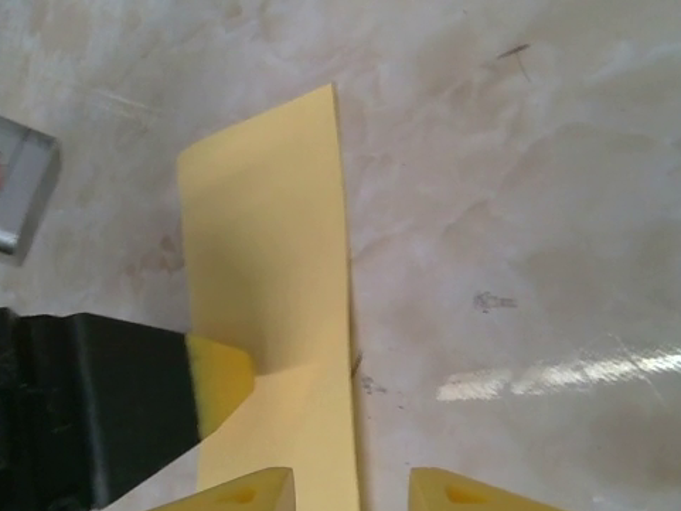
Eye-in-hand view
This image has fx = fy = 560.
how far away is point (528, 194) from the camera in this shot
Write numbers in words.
Seventeen centimetres.
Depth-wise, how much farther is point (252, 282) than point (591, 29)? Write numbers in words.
Eight centimetres.
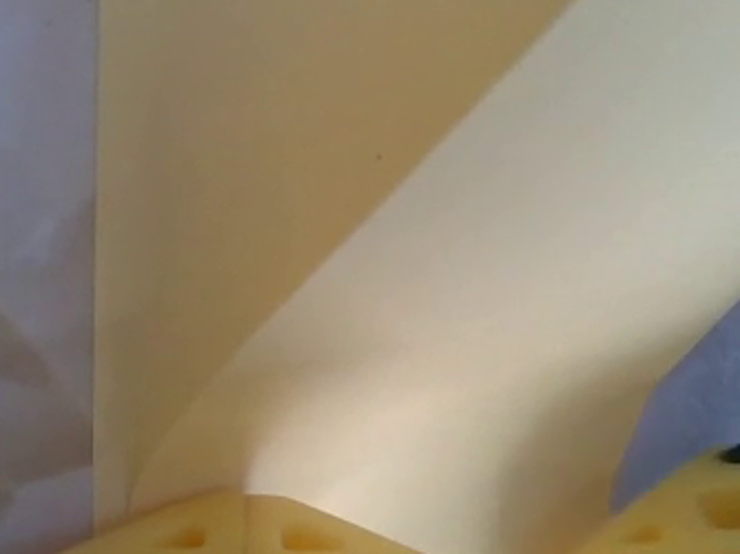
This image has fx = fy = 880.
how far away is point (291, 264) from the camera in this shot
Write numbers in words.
Nine centimetres.
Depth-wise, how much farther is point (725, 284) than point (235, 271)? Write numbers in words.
Eight centimetres.
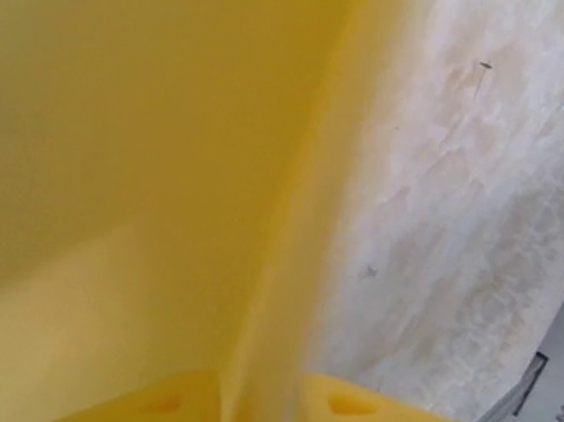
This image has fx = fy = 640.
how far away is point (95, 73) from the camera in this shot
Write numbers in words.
Nine centimetres.
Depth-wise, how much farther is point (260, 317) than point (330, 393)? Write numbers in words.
Nine centimetres.
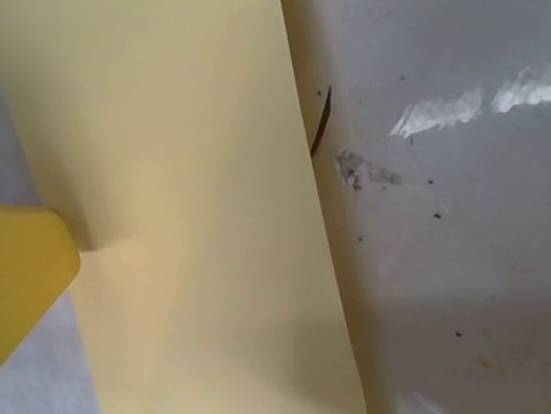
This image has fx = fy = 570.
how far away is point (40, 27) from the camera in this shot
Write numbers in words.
Thirteen centimetres.
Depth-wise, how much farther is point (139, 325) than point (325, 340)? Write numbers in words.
Four centimetres.
